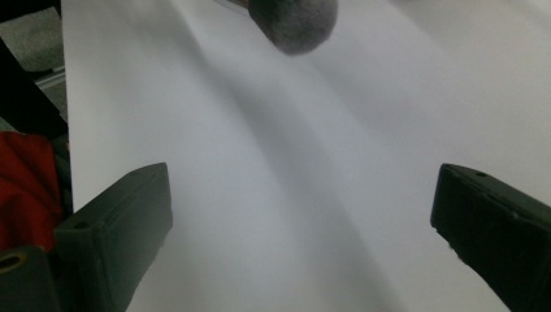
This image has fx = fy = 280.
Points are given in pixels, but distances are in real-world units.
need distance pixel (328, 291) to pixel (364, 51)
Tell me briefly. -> Going straight from pixel (328, 291) to pixel (364, 51) covers 6.6 inches.
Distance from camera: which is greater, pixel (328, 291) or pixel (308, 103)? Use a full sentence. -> Between pixel (328, 291) and pixel (308, 103), the one lying at greater depth is pixel (308, 103).
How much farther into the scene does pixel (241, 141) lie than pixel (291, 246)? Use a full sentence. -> The depth of pixel (241, 141) minus the depth of pixel (291, 246) comes out to 1.3 inches.
